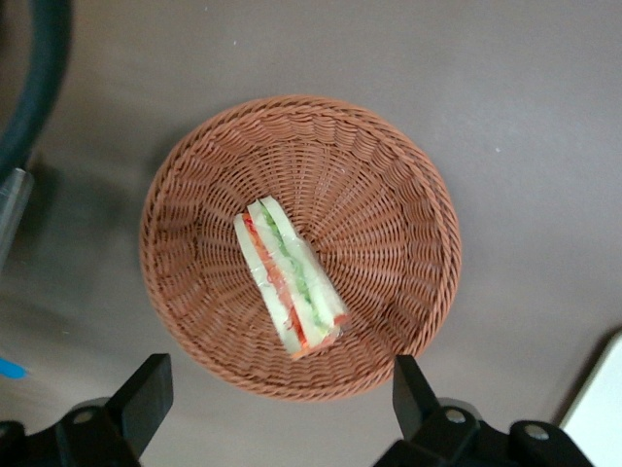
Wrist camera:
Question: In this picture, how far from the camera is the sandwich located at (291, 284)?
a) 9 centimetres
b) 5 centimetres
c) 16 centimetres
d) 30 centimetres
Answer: d

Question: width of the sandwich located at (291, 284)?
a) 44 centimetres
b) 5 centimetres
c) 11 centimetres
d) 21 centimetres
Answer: b

